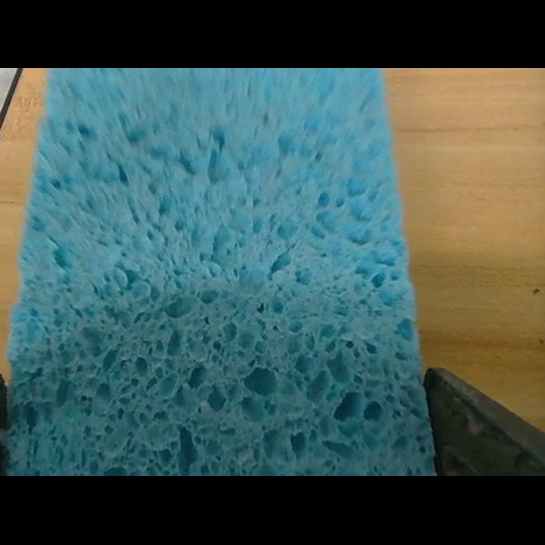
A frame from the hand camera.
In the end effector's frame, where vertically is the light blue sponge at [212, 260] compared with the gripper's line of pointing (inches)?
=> 0.8 inches up
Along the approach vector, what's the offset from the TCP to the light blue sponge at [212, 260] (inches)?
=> About 0.6 inches
